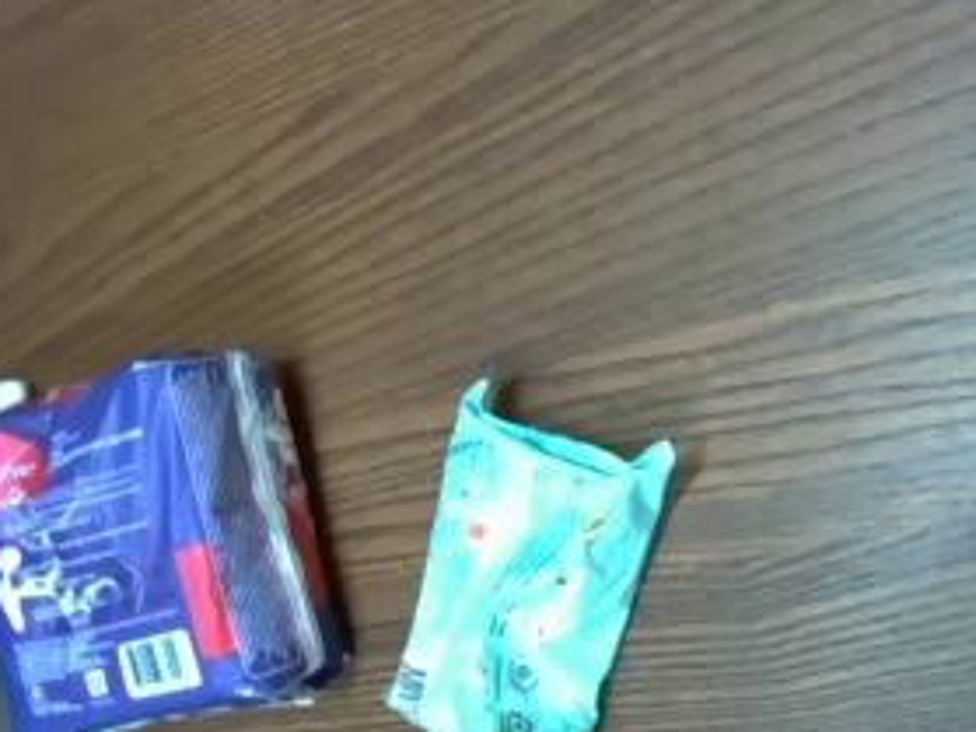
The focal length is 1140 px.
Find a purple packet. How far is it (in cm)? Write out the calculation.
Position in the image: (131, 488)
Opposite edges: (104, 377), (181, 711)
Size in pixels = √((181 − 104)² + (711 − 377)²) = 343 px
True size ≈ 11.5 cm
Depth = focal length × true size ÷ size in pixels = 1140 × 11.5 ÷ 343 = 38.2 cm
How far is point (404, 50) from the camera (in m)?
0.40
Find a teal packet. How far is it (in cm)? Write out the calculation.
Position in the image: (543, 530)
Opposite edges: (428, 560), (628, 610)
Size in pixels = √((628 − 428)² + (610 − 560)²) = 206 px
True size ≈ 6.6 cm
Depth = focal length × true size ÷ size in pixels = 1140 × 6.6 ÷ 206 = 36.5 cm
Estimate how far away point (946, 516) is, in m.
0.32
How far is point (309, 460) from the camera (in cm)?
42.2
